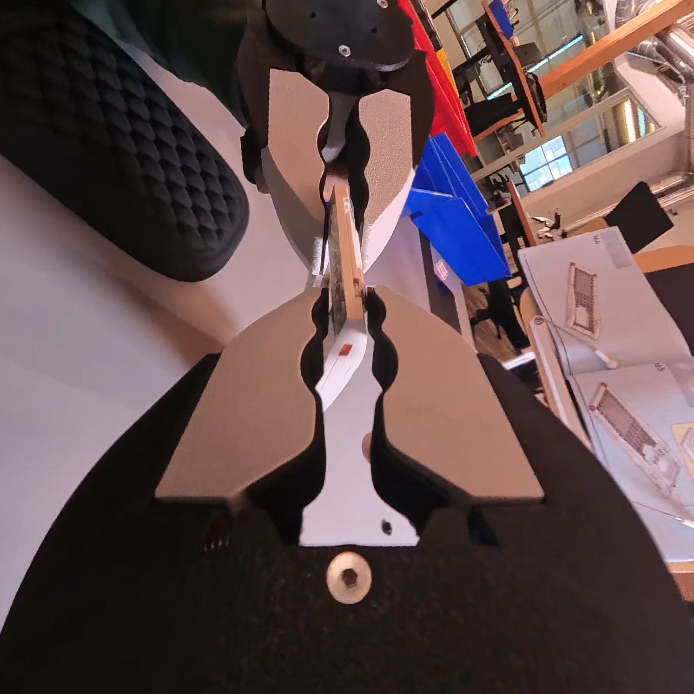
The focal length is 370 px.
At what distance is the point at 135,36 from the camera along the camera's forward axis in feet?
0.74

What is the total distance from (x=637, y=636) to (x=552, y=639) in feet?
0.04

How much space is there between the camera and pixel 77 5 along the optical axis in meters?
0.21

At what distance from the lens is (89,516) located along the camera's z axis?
6.3cm

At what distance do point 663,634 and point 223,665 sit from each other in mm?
55

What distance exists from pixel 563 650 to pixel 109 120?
0.981 ft

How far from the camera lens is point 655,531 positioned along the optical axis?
37.1 centimetres

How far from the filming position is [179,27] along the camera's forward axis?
0.21 meters

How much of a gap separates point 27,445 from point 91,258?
10.2 cm

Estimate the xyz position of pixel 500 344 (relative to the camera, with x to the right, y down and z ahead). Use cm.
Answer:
(169.6, -6.9, 412.3)

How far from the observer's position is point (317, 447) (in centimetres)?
7.4

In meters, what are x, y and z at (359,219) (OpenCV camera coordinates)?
(0.005, -0.054, 0.151)

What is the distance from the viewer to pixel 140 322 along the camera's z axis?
0.22 meters

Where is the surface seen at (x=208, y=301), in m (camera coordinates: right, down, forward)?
(-0.099, -0.035, 0.266)

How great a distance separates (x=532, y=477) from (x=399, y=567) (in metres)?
0.03

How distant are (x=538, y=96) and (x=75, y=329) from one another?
12.492ft

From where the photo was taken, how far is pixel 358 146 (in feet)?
0.54

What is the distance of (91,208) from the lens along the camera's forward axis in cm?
20.6
